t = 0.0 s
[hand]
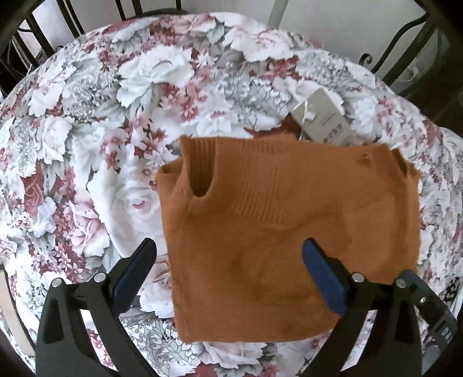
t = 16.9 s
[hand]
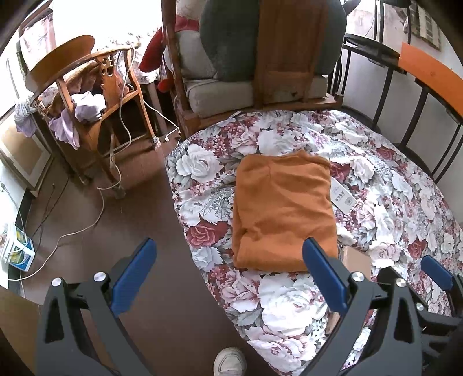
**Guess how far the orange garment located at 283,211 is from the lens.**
approximately 10 inches

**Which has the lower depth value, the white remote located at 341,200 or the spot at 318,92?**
the white remote located at 341,200

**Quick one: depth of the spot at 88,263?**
approximately 23 inches

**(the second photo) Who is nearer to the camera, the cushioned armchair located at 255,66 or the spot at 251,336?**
the spot at 251,336

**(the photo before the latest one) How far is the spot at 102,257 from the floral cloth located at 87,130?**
approximately 6 inches

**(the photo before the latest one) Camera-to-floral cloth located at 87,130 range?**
approximately 6 inches

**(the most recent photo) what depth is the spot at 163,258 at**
approximately 25 inches

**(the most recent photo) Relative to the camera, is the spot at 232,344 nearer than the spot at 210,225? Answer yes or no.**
no

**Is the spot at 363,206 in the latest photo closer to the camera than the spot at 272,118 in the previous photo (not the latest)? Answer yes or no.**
no

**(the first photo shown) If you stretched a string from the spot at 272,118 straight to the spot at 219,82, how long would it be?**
approximately 3 inches

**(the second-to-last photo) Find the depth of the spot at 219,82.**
approximately 7 inches

